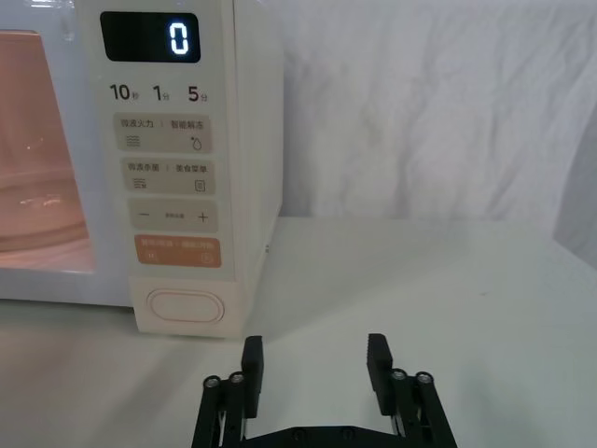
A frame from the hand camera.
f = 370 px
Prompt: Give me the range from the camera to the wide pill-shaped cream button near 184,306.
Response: 0.269 m

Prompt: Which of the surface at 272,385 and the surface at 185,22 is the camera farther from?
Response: the surface at 272,385

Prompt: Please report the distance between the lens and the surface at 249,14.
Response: 0.233 m

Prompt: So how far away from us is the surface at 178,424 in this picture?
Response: 0.228 m

